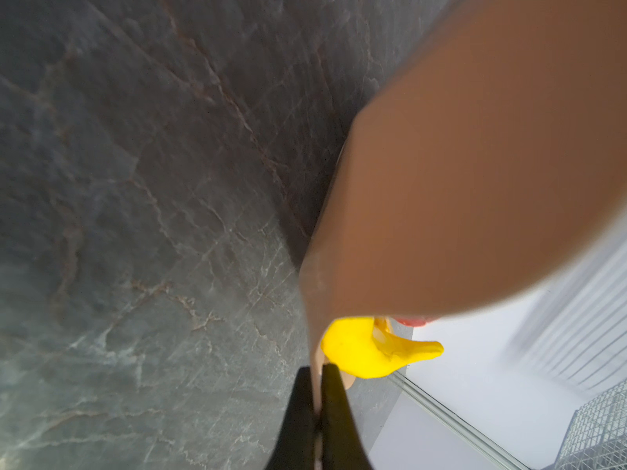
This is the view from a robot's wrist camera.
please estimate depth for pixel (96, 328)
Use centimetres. 8.8 centimetres
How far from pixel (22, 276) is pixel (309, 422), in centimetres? 8.4 centimetres
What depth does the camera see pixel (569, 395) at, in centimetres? 47.5 centimetres
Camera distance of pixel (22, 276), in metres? 0.070 metres
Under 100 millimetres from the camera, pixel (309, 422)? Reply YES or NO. YES
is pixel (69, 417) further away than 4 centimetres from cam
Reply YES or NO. YES
